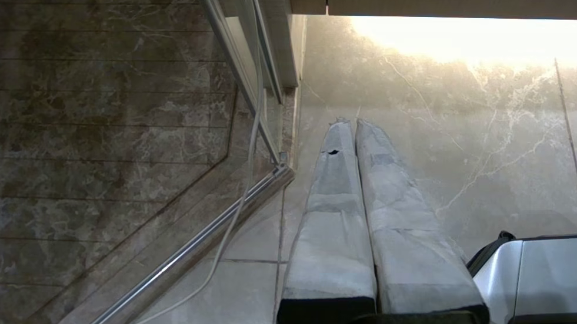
<question>What's the z-distance of point x=173, y=45 from the camera?</question>
<answer>32.8in.</answer>
<question>What's the z-distance of point x=144, y=36 from the camera?</question>
<answer>33.3in.</answer>
<question>What's the z-distance of point x=546, y=112 from the camera?</question>
<answer>29.6in.</answer>
<question>What's the z-distance of point x=104, y=187 from the camera?</question>
<answer>28.6in.</answer>
